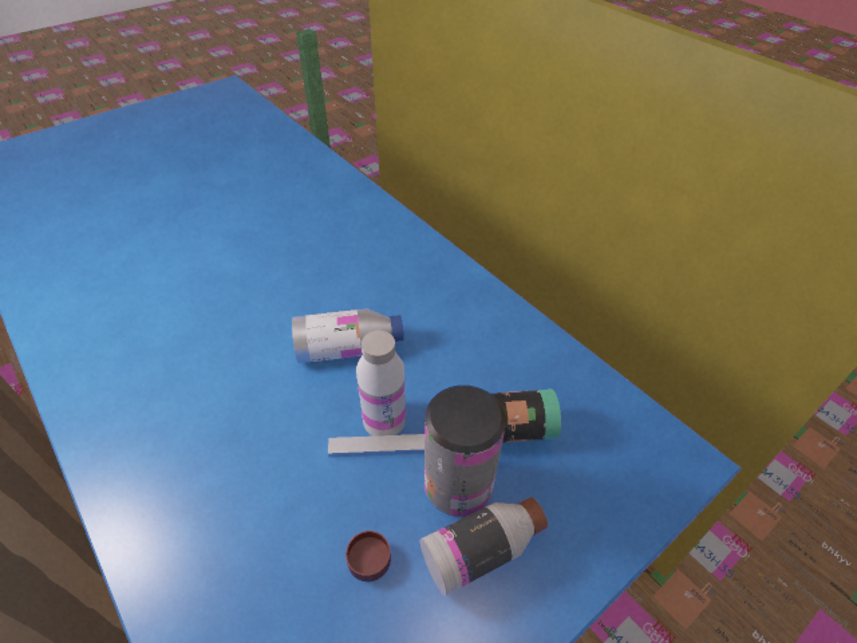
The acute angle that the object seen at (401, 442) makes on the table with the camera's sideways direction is 3 degrees.
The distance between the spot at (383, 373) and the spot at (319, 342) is 13.1 centimeters.
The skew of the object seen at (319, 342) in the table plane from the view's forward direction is 80 degrees.
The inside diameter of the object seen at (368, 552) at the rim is 3.6 centimeters.
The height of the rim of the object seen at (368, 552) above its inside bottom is 1.2 centimeters.
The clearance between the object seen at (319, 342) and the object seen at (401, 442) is 9.7 centimeters.
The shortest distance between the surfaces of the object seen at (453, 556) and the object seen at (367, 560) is 2.6 centimeters.
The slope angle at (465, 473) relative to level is 90 degrees.
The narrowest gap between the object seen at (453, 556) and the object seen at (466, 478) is 0.8 centimeters.
